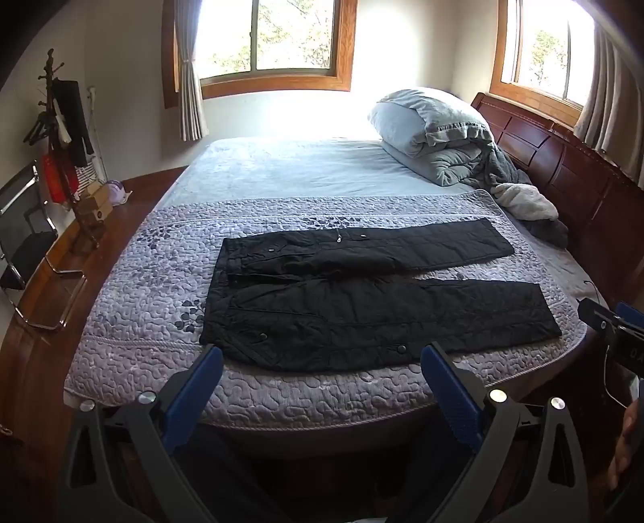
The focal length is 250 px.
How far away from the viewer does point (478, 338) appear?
468mm

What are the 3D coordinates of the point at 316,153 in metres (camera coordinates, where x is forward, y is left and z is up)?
(1.266, 0.031, 0.668)

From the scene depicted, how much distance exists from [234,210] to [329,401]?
2.251 ft

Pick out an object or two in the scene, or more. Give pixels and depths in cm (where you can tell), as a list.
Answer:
- rolled duvet (430,132): 93.3 cm
- quilt (141,289): 50.4 cm
- headboard (562,169)
- crumpled blanket (522,201): 79.2 cm
- bed (281,164): 113.4 cm
- coat rack (50,86)

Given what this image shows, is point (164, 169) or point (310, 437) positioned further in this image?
point (164, 169)

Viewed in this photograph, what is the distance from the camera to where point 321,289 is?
52.9 cm

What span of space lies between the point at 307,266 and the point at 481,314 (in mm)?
445

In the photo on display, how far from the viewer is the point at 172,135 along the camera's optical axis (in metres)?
1.646

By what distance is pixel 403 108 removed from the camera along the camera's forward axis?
110.1 cm

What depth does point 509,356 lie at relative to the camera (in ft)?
1.418

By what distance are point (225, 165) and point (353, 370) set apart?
3.774ft

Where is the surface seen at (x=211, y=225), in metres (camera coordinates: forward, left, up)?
(0.728, 0.357, 0.152)

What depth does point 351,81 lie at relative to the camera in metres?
1.622

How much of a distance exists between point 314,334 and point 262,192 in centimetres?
68.0

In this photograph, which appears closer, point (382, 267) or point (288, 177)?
point (382, 267)

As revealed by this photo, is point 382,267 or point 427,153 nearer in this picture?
point 382,267

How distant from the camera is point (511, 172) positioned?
94.5 centimetres

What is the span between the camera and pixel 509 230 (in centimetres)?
79.3
